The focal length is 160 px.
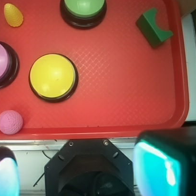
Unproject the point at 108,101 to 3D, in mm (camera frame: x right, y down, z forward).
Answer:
(19, 7, 287)

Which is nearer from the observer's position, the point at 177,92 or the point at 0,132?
the point at 0,132

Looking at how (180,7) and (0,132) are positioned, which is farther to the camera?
(180,7)

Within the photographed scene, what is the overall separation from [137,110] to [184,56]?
0.131 m

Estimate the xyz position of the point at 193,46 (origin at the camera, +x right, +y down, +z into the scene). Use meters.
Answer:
(0.195, -0.104, 0.330)

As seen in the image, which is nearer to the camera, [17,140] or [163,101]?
[17,140]

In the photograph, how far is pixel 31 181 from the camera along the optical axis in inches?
10.21

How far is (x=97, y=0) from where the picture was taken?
0.261m

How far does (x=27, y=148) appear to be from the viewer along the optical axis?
0.262 m

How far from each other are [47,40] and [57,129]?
0.161 meters

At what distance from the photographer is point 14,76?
0.257 meters

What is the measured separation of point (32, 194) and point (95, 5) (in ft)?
1.129

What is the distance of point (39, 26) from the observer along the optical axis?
27.7cm

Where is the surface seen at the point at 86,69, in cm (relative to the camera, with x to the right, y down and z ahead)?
(-2.0, -5.1, 28.5)

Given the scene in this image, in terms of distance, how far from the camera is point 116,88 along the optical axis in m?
0.291

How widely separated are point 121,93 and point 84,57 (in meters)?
0.094

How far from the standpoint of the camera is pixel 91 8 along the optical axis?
25.9 cm

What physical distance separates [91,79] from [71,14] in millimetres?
117

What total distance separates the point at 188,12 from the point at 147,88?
0.513 ft

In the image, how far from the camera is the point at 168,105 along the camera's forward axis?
1.000 feet

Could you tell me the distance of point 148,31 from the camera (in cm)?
28.8
